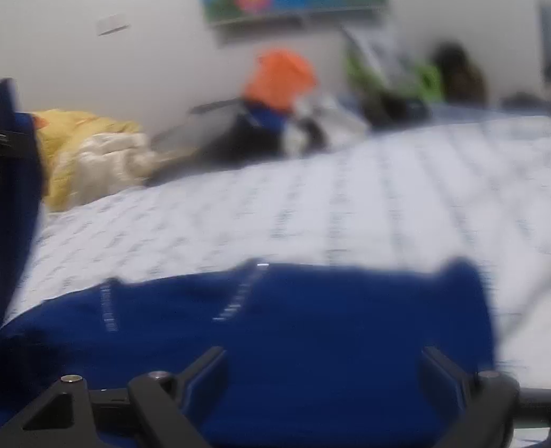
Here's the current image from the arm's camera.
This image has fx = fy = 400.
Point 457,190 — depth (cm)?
44.7 cm
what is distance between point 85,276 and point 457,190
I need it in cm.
47.5 cm
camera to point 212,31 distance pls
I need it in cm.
209.9 cm
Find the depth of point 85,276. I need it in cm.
46.1 cm
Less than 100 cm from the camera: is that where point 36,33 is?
No
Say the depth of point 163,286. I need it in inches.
15.0 in
